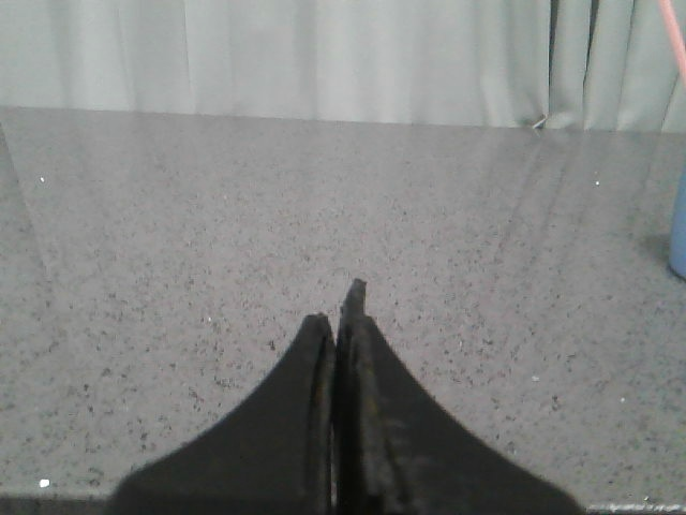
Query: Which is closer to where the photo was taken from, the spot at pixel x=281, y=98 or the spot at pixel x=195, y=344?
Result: the spot at pixel x=195, y=344
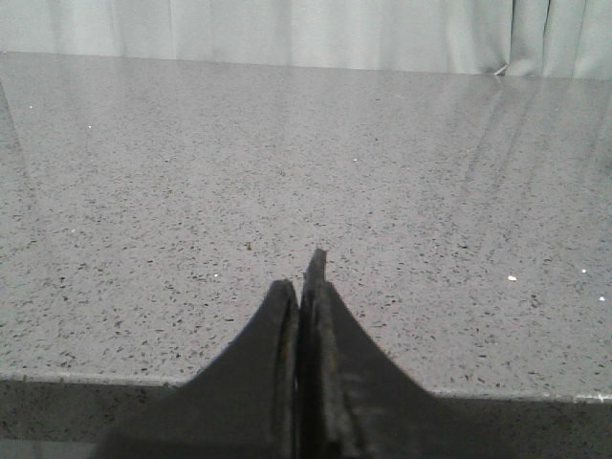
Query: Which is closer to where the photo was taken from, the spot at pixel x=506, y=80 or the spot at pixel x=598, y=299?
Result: the spot at pixel x=598, y=299
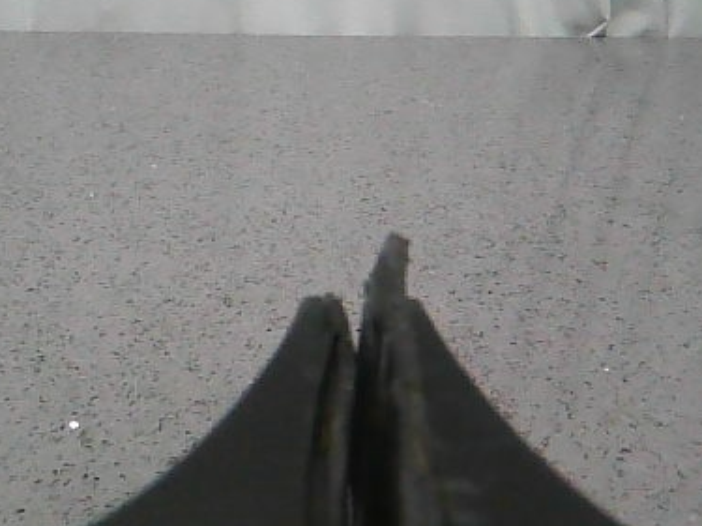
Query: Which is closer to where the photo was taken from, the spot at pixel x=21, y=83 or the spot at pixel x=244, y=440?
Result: the spot at pixel x=244, y=440
